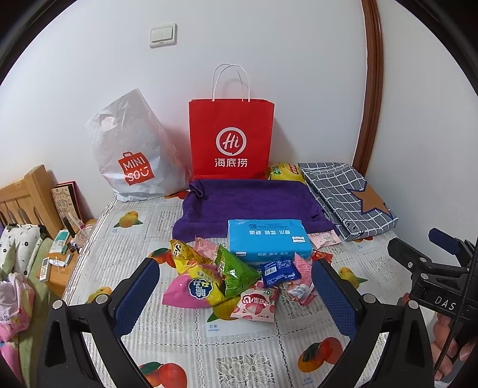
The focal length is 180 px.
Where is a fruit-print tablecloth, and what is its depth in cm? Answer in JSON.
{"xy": [239, 352], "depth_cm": 20.5}
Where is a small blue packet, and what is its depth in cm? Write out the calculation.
Pixel: (279, 270)
Edge pixels: (261, 277), (296, 267)
Apparent size = √((296 - 261)² + (277 - 267)²) = 36 px
Real size ≈ 6.0 cm
Distance from the camera = focal length × real size / apparent size = 180 × 6.0 / 36 = 30.0 cm
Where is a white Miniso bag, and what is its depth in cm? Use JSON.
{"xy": [131, 152], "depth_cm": 40.6}
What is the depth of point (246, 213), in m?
0.474
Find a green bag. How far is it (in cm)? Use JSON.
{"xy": [234, 270], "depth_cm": 26.1}
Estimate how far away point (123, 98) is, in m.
0.301
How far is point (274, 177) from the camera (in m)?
0.574
